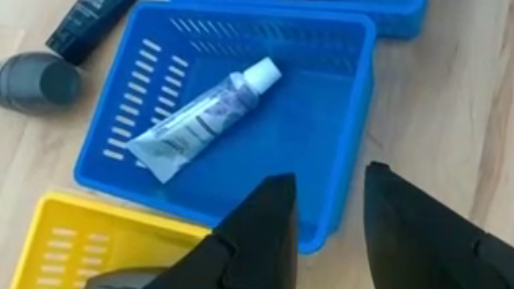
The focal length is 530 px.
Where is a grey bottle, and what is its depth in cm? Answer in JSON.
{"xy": [31, 81], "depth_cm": 35.7}
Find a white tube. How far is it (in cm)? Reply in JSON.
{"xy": [168, 145], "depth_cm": 31.3}
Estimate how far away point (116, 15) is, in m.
0.394
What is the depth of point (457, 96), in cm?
27.5
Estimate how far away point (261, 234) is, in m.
0.075
